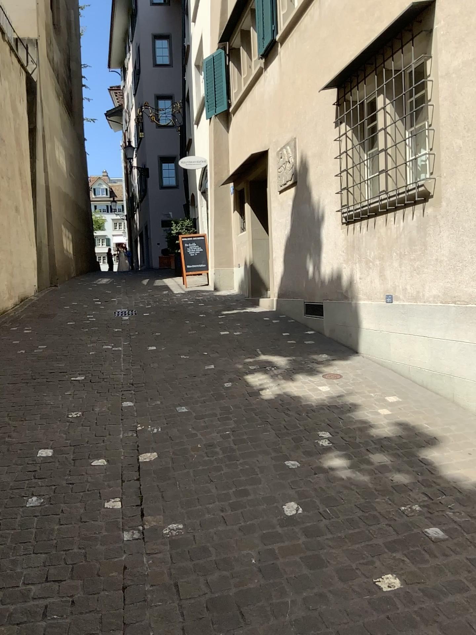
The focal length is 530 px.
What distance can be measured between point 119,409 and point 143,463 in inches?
39.0

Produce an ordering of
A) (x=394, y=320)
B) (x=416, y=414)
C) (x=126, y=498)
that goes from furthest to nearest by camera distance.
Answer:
(x=394, y=320)
(x=416, y=414)
(x=126, y=498)

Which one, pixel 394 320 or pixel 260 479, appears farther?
pixel 394 320

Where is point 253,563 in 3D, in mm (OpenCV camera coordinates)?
(60, 1075, 2301)

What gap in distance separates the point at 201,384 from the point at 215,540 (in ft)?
7.66

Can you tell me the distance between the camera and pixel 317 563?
228 centimetres

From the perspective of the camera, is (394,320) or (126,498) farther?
(394,320)

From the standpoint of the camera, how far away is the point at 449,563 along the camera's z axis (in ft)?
7.36

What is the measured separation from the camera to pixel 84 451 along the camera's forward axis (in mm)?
3428

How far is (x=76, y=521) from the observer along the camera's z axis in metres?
2.65

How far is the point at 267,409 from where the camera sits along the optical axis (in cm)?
409

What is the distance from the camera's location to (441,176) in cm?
405

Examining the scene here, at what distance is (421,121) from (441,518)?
3268 millimetres

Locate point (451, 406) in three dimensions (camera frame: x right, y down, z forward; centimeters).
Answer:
(157, 67, 390)

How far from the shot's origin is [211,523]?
8.57 feet

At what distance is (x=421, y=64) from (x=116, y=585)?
4438 millimetres

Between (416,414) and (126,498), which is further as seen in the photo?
(416,414)

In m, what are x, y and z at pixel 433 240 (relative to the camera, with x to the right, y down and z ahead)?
(1.55, -0.60, 4.21)

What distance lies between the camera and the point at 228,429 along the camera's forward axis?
3.75 meters

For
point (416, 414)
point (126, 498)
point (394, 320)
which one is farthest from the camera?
point (394, 320)

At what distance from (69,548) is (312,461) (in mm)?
1461

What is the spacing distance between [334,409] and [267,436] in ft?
2.22

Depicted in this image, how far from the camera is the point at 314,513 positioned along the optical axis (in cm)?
265
